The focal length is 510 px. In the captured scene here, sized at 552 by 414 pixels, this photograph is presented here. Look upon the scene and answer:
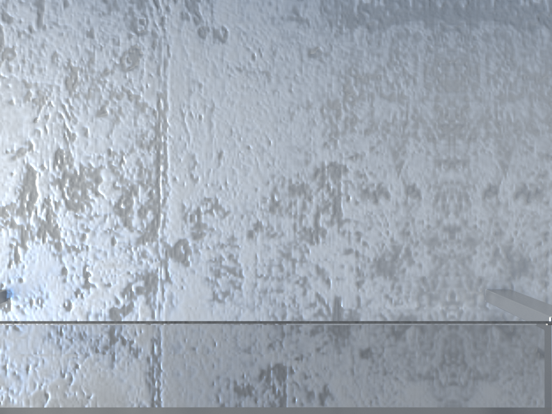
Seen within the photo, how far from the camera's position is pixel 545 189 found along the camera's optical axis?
2.07 feet

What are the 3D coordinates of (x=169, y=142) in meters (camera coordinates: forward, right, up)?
(0.64, -0.13, 0.08)

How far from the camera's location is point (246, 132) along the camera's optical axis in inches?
25.1

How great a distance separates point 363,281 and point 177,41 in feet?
1.24

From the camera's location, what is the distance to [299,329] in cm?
45

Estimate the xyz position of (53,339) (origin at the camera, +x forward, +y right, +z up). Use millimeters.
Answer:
(450, -195, -116)

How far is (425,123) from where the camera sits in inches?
25.0

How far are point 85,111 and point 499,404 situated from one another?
22.0 inches

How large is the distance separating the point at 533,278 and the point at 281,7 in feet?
1.52

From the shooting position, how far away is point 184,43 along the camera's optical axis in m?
0.64

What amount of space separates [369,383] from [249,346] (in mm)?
111

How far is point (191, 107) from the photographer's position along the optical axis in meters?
0.64

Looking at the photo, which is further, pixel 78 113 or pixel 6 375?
pixel 78 113

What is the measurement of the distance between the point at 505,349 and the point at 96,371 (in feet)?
1.18

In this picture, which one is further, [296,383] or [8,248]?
[8,248]

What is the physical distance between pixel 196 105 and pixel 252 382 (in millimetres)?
347

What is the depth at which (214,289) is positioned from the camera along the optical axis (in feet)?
2.09

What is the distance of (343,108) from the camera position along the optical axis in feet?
2.08

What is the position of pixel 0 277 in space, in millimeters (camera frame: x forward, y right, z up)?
(642, -344, -88)

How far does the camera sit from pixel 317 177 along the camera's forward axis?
0.64 meters
